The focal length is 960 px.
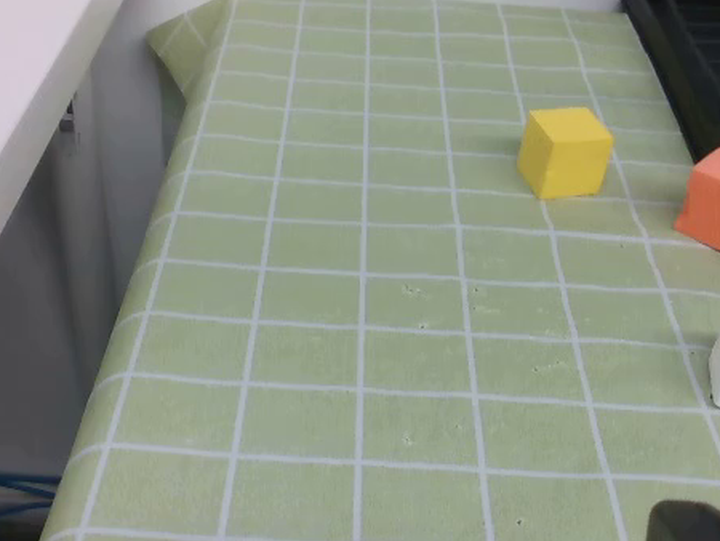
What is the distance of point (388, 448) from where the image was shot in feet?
1.272

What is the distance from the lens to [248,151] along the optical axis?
577mm

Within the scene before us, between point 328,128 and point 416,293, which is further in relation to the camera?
point 328,128

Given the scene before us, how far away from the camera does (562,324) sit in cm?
46.0

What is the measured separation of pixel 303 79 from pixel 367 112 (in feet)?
0.201

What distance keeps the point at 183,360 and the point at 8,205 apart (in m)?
0.140

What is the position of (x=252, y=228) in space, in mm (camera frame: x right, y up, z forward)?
(-57, 22, 511)

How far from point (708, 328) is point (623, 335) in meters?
0.043

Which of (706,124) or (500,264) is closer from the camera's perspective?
(500,264)

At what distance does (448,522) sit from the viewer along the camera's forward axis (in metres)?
0.359

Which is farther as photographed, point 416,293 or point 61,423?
point 61,423

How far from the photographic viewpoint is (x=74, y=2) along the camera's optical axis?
0.629 metres

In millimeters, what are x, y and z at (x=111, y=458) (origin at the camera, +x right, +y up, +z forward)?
(-98, -74, 375)

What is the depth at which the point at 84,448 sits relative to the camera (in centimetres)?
38.1

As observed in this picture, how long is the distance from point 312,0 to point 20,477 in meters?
0.698

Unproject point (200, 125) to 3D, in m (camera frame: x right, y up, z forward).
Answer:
(-0.098, 0.089, 0.600)

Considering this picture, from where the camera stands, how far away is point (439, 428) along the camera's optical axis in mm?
399

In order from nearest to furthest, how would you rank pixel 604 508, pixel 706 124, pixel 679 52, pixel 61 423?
pixel 604 508, pixel 706 124, pixel 679 52, pixel 61 423

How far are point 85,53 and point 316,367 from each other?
30.8cm

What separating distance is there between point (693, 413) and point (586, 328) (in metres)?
0.065

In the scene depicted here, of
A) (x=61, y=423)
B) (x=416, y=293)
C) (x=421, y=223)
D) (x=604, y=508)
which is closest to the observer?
(x=604, y=508)

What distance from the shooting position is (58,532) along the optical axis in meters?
0.349

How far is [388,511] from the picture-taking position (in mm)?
362
